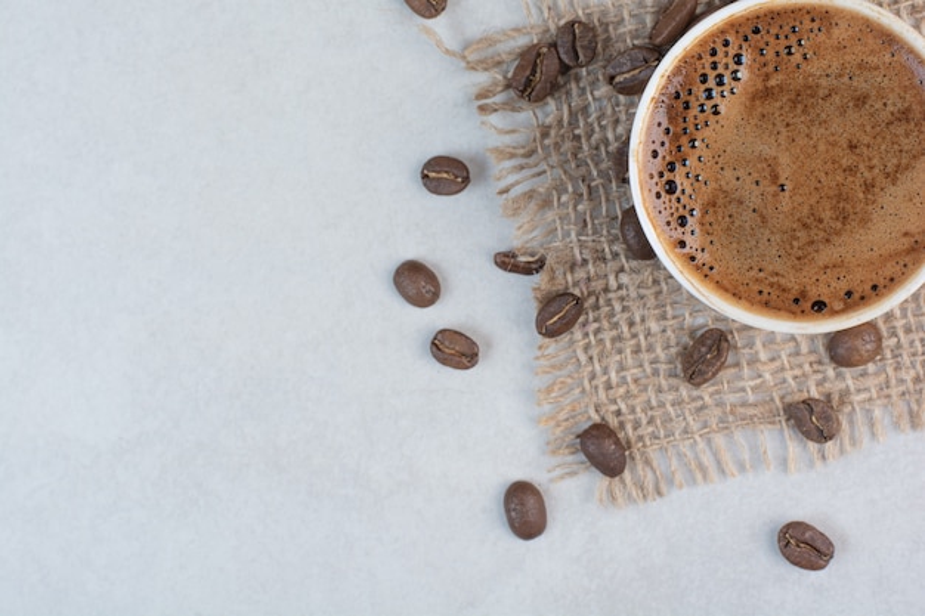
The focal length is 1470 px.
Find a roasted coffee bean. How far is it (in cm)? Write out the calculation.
Pixel: (537, 73)
Endpoints: (525, 99), (548, 45)
Apparent size = √((548 - 525)² + (99 - 45)²) = 59 px
Physical size ≈ 1.2 cm
Distance = focal length · physical size / apparent size = 1470 · 1.2 / 59 = 29.9 cm
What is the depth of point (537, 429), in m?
0.311
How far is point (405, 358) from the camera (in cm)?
31.2
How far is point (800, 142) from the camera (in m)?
0.274
